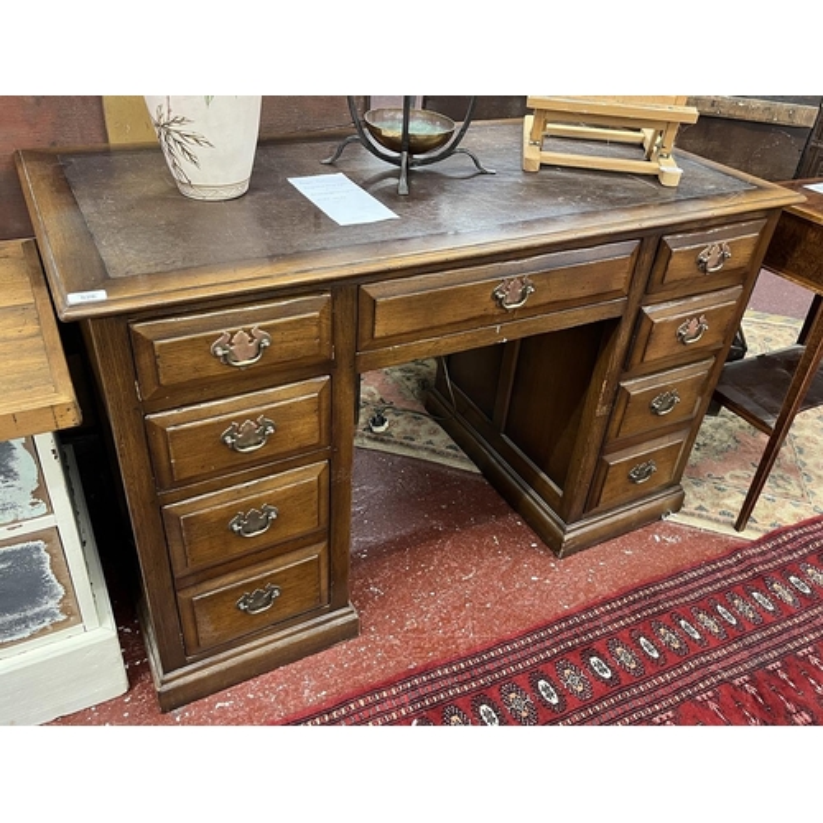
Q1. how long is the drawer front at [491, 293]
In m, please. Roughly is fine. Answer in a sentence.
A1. In real life, the drawer front at [491, 293] is about 0.5 metres long.

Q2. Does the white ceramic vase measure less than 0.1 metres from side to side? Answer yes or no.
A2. no

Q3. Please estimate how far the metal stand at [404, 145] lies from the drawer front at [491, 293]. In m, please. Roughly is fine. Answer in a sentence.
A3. A straight line from the metal stand at [404, 145] to the drawer front at [491, 293] would be 0.4 metres long.

